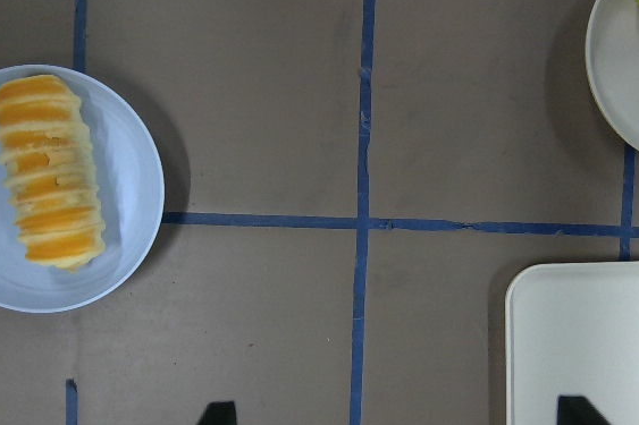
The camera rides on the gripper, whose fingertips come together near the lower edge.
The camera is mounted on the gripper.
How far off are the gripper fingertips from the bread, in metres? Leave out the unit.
0.372
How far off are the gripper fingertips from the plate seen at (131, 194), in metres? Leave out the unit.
0.362
